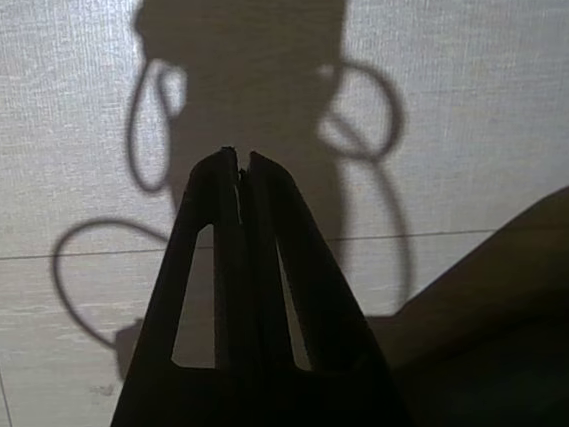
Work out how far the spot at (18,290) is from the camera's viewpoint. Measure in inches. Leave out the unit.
18.5

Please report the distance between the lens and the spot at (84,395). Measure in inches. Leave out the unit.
20.3

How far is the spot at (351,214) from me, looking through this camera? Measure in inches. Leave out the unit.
19.0

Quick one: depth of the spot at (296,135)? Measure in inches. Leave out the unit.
17.9

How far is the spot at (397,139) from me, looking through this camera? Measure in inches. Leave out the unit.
18.3

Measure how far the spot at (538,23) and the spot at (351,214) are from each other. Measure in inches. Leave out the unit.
6.8

